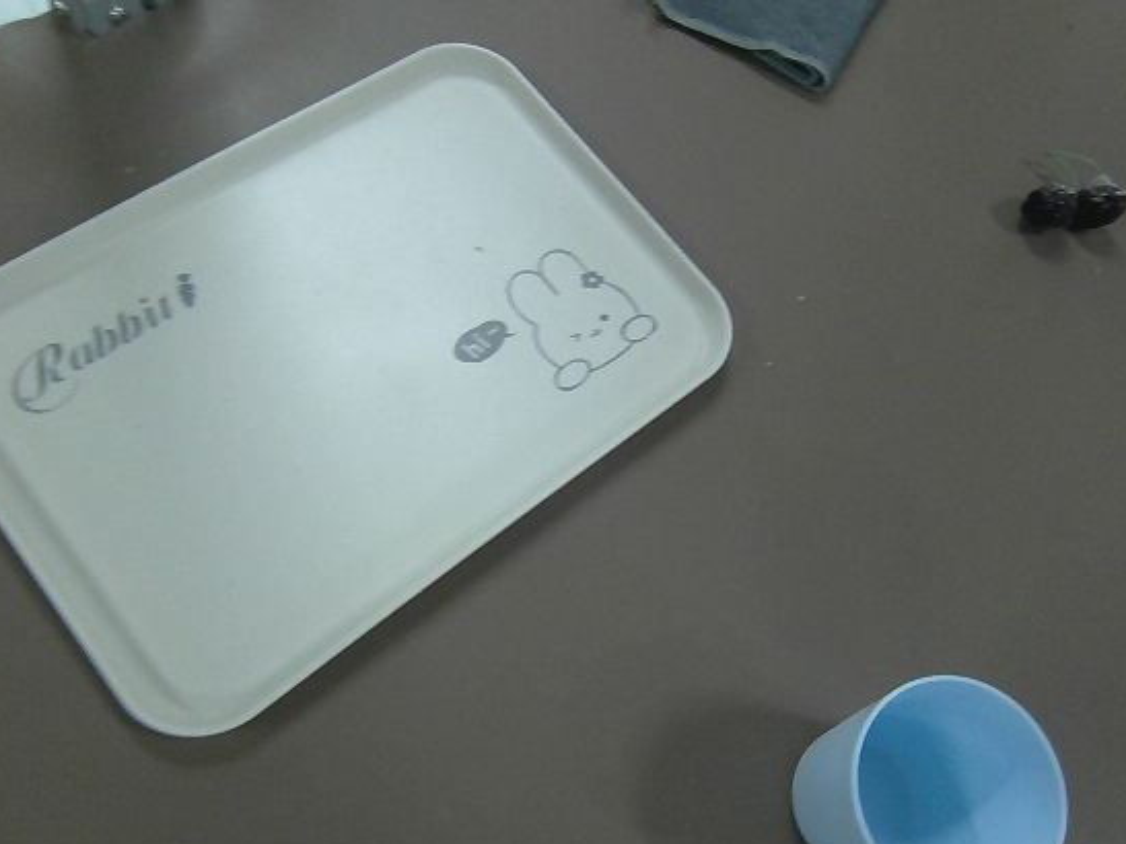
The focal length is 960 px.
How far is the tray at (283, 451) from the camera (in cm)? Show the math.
Actual size ≈ 31.4 cm
Opposite edges: (23, 563), (585, 146)
Size in the image = sqrt((585 - 23)^2 + (563 - 146)^2) = 700 px
Depth = focal length * actual size / size in the image = 960 * 31.4 / 700 = 43.1 cm
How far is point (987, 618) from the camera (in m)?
0.433
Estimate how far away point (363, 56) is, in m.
0.481
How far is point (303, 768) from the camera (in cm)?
36.5
